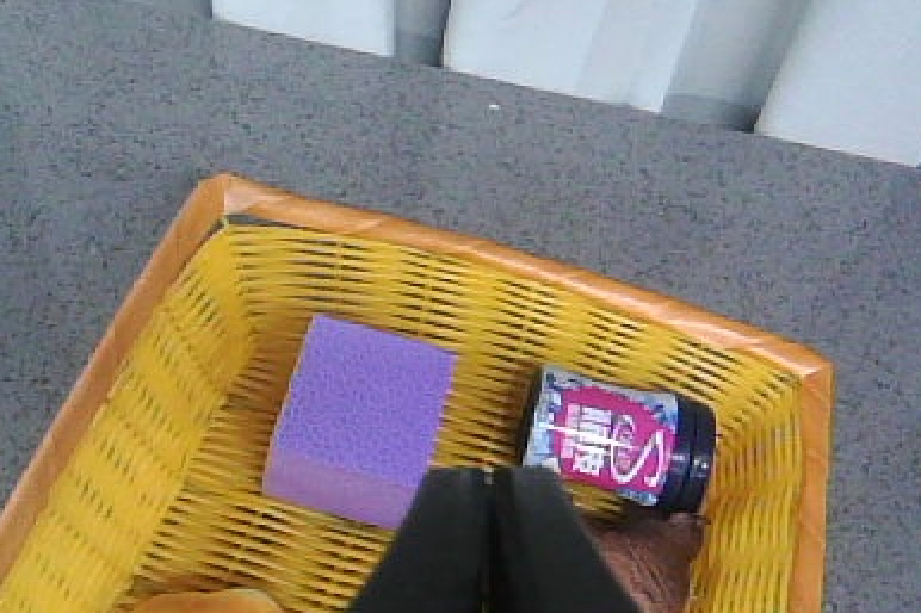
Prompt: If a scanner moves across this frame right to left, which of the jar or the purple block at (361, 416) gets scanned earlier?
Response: the jar

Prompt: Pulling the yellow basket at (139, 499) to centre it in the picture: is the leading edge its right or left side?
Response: right

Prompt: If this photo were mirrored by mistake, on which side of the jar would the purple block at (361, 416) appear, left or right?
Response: right

